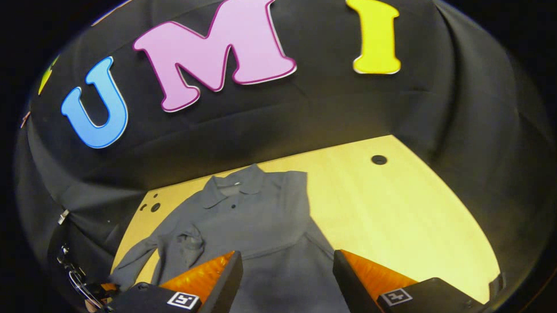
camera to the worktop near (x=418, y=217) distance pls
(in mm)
Estimated at 329 millimetres.

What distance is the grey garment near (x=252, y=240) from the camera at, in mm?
The grey garment near (x=252, y=240) sits about 393 millimetres away.

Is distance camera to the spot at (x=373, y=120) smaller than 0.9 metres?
Yes.

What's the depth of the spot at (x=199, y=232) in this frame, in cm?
I'd estimate 44.5 centimetres.

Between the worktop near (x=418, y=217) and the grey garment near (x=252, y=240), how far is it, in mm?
~416 millimetres

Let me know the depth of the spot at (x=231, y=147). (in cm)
About 59.5 centimetres from the camera.

